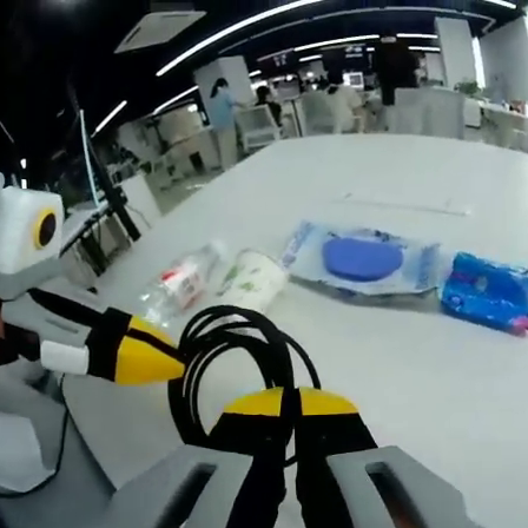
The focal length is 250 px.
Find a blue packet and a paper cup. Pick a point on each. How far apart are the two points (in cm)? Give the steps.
Blue packet: pixel (495, 295), depth: about 20.9 cm
Paper cup: pixel (256, 277), depth: about 26.9 cm
Difference in the image plane: about 27.3 cm
Depth difference = 26.9 - 20.9 = 6.0 cm
Straight-line distance = sqrt(difference in the image plane^2 + depth difference^2) = sqrt(27.3^2 + 6.0^2) = 28.0 cm
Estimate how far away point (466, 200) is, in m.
0.369
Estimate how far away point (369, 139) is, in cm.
78.7
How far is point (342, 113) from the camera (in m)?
2.135
